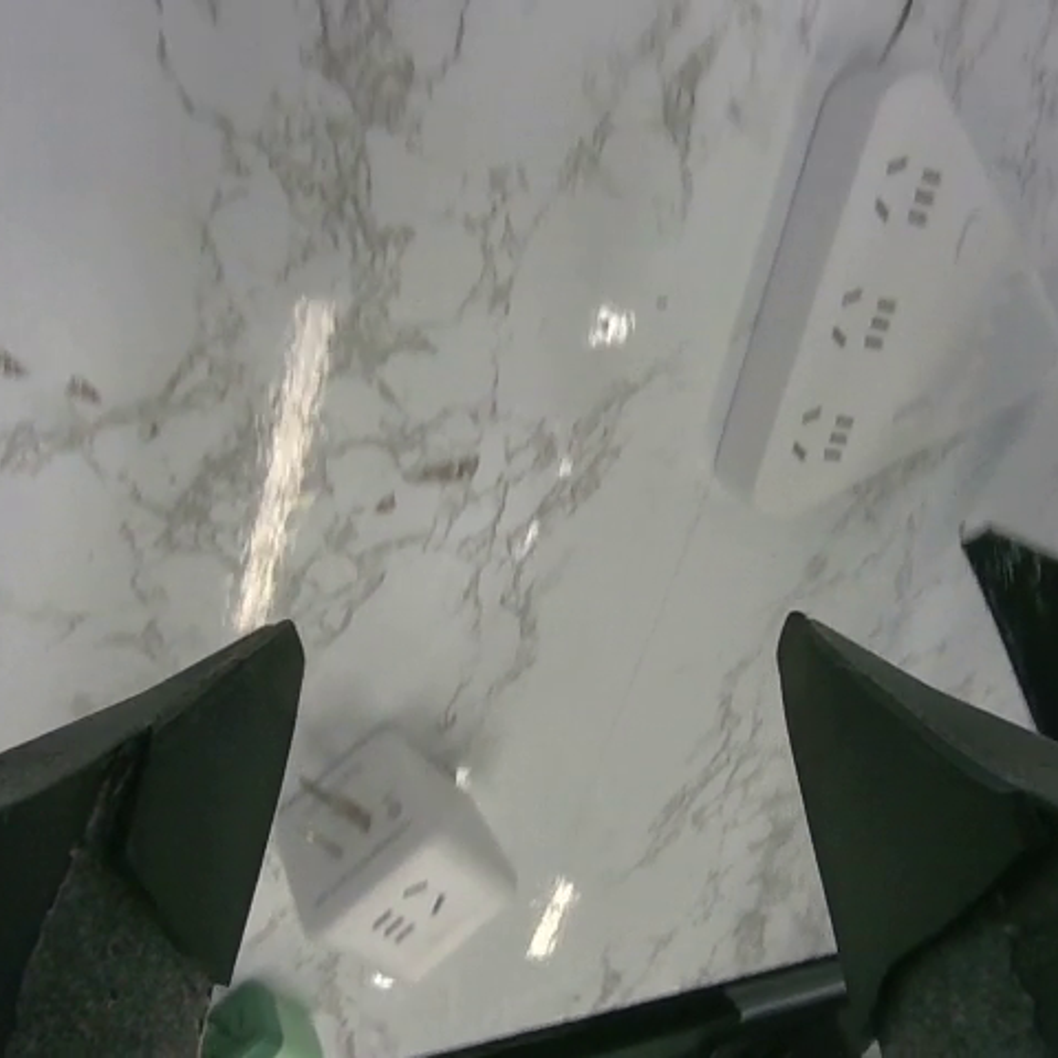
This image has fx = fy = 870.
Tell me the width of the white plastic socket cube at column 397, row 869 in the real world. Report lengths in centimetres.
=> approx. 6.7 centimetres
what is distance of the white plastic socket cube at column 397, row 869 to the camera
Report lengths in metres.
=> approx. 0.271 metres
